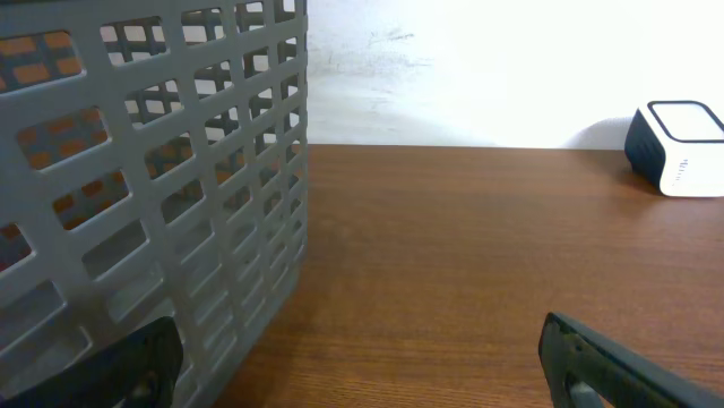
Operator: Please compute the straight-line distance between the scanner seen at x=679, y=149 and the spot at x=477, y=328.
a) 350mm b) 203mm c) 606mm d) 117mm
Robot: a) 350mm
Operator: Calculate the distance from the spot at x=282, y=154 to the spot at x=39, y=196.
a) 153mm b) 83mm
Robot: a) 153mm
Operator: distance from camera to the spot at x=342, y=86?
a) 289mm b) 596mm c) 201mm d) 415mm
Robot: b) 596mm
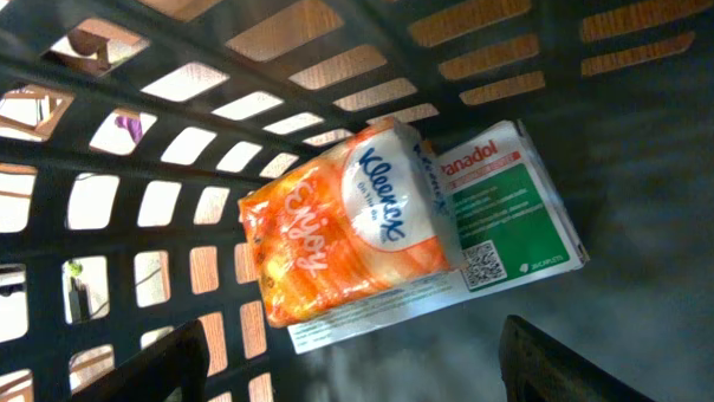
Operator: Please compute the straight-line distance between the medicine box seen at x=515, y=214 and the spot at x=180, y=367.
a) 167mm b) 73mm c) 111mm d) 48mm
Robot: c) 111mm
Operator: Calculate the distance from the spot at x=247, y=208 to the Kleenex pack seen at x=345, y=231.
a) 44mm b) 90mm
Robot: a) 44mm
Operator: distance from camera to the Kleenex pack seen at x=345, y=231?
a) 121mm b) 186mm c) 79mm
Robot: a) 121mm
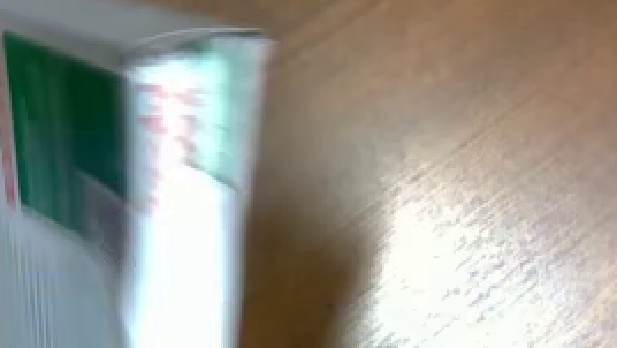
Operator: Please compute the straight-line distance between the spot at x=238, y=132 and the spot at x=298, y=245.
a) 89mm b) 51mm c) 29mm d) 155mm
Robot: b) 51mm
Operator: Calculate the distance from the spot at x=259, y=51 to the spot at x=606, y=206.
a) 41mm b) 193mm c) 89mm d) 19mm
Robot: b) 193mm
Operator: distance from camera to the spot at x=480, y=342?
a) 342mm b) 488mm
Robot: a) 342mm
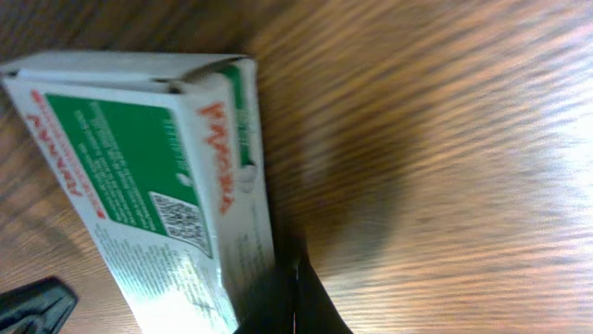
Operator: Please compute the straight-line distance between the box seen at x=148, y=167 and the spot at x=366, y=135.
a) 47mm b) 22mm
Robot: a) 47mm
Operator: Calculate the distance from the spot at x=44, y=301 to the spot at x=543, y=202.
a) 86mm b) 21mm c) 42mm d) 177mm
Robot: d) 177mm
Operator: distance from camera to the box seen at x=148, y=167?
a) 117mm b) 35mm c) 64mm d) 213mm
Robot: c) 64mm
